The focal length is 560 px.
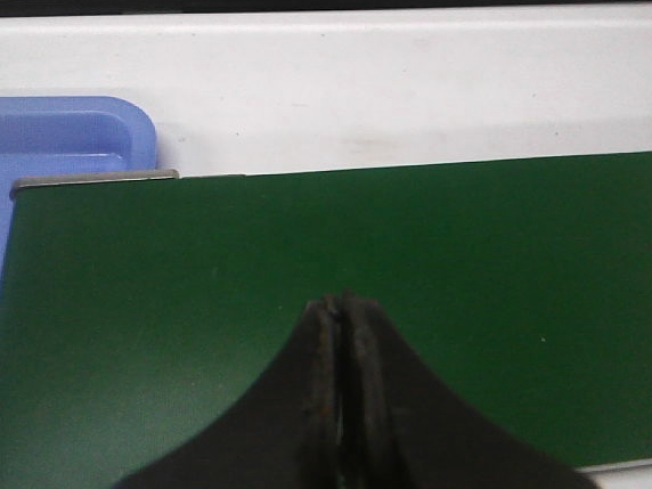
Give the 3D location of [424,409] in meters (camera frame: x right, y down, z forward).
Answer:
(0.013, 0.021, 0.073)

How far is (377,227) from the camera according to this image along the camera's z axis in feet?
0.886

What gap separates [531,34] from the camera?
16.20 inches

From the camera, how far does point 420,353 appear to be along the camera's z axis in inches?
9.71

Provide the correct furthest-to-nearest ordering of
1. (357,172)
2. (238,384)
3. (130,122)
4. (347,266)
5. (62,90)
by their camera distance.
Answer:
(62,90), (130,122), (357,172), (347,266), (238,384)

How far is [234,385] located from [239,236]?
0.067 meters

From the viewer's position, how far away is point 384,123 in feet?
1.221

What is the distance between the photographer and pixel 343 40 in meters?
0.404

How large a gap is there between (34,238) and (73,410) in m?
0.080

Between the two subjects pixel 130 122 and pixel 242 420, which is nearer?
pixel 242 420

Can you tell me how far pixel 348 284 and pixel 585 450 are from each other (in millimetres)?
118

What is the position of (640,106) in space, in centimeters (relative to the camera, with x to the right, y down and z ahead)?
(22.1, -9.7, 38.7)

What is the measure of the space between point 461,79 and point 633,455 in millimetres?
260

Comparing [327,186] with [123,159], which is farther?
[123,159]

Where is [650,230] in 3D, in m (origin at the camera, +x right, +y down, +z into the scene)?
(0.162, -0.007, 0.277)

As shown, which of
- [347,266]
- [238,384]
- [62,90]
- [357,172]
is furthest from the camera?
[62,90]

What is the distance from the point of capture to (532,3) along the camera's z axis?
0.427m

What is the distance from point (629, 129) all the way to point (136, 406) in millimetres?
351

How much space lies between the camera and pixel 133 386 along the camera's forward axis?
23.4cm

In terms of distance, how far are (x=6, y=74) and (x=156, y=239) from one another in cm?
20.7

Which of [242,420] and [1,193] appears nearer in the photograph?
[242,420]

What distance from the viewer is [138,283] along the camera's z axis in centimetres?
25.1

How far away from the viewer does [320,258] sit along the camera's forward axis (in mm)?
261
